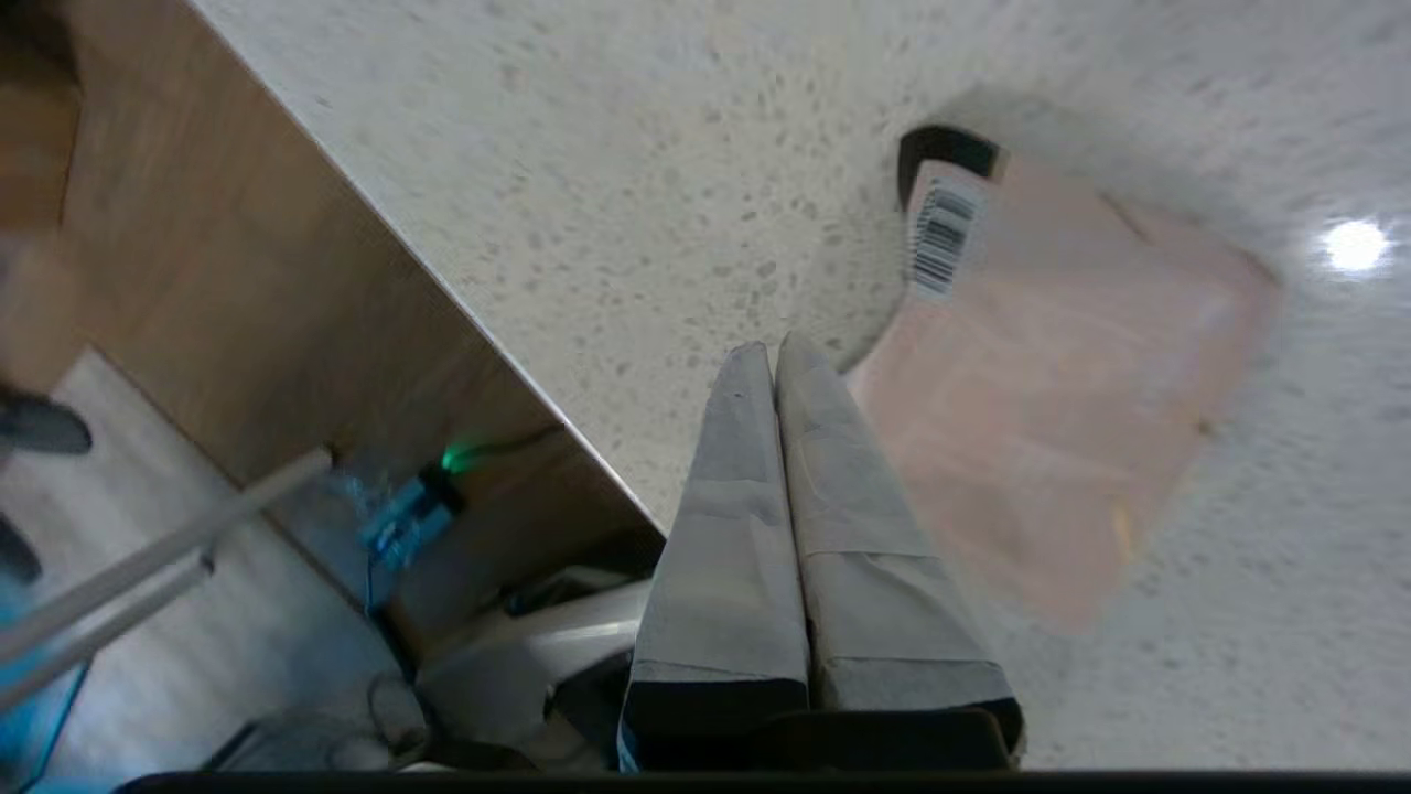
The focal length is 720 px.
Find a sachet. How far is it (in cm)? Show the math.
Position in the image: (1058, 374)
Edge pixels: (897, 307), (1192, 458)
Apparent size = √((1192 − 897)² + (458 − 307)²) = 331 px
True size ≈ 8.4 cm
Depth = focal length × true size ÷ apparent size = 720 × 8.4 ÷ 331 = 18.3 cm
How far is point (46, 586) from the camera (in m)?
1.587
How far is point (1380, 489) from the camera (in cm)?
17.7
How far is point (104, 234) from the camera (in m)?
1.215
